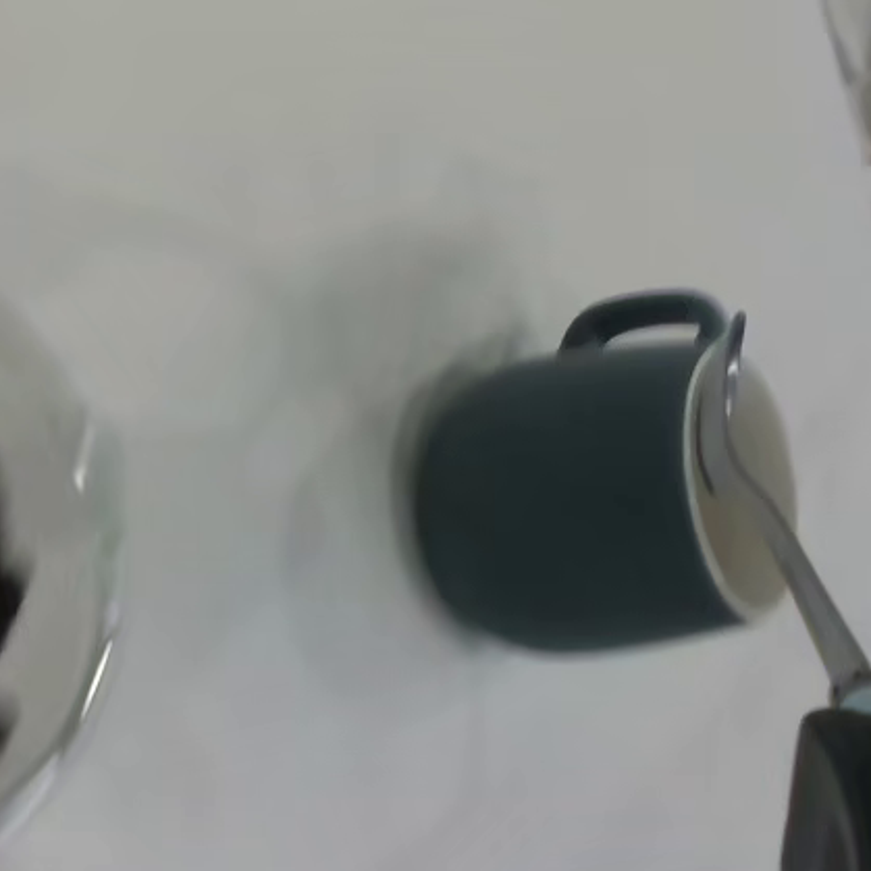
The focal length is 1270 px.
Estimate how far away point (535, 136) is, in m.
0.456
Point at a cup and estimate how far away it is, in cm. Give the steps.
Location: (568, 524)
Edge pixels: (553, 356), (617, 646)
Apparent size = sqrt((617 - 553)**2 + (646 - 356)**2) = 297 px
Physical size ~ 8.4 cm
Distance from the camera = focal length * physical size / apparent size = 1270 * 8.4 / 297 = 35.9 cm
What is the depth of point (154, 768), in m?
0.284
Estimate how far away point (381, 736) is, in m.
0.348
